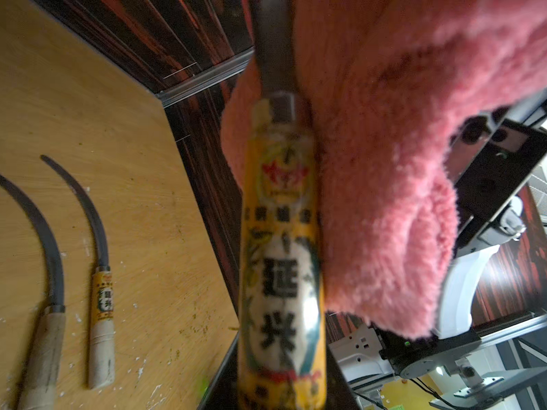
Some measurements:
The range from the camera to the surface at x=232, y=47 is 70 centimetres.
From the look of it, the surface at x=174, y=309 is 45 centimetres from the camera.
Between the surface at x=88, y=44 and the surface at x=152, y=307, the greater distance from the camera belongs to the surface at x=88, y=44.
Straight-line distance, the surface at x=152, y=307 to the surface at x=11, y=163: 26 centimetres.
The Euclidean distance from the surface at x=173, y=171 to the surface at x=174, y=309 measures 35 centimetres.
